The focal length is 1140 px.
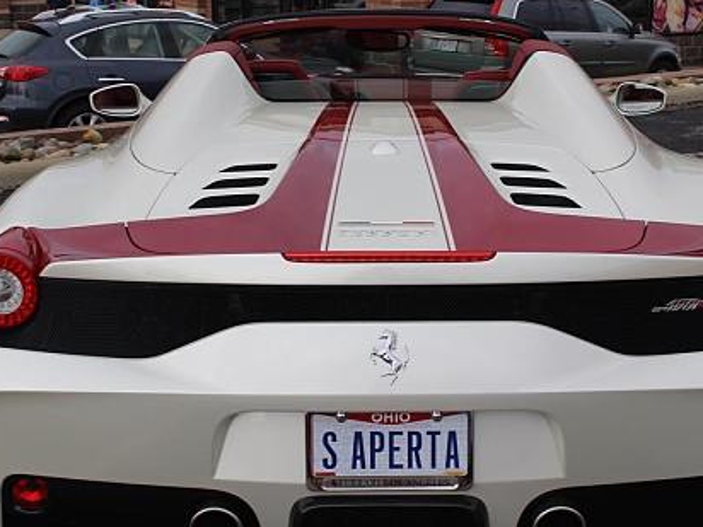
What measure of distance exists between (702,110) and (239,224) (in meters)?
10.0

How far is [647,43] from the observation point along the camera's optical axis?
14.8m

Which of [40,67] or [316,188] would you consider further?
[40,67]

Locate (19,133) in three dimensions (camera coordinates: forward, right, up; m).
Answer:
(9.59, -2.78, 1.09)

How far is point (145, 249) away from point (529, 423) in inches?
35.9

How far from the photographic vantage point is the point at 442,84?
4311mm

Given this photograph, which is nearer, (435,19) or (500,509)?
(500,509)

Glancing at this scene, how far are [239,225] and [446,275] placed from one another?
0.49 metres

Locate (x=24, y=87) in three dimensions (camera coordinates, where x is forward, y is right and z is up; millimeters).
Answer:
(10513, -2997, 1613)

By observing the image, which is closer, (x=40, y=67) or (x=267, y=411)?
(x=267, y=411)

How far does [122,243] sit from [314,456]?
2.12 ft

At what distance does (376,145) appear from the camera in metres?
3.13

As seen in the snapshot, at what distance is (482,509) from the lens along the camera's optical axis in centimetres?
240

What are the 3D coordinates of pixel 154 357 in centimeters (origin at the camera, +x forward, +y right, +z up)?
(247, -43, -20)

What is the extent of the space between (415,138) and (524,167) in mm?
373

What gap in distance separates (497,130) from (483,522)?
141 centimetres

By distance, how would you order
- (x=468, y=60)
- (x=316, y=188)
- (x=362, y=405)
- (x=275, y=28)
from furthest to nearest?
(x=468, y=60), (x=275, y=28), (x=316, y=188), (x=362, y=405)

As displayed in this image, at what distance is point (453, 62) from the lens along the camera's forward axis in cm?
999

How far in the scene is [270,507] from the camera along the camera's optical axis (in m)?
2.41

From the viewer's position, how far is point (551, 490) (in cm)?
241

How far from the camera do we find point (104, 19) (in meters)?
11.2

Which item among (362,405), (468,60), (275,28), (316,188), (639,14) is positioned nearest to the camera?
(362,405)

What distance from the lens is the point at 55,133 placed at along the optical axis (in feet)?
31.8
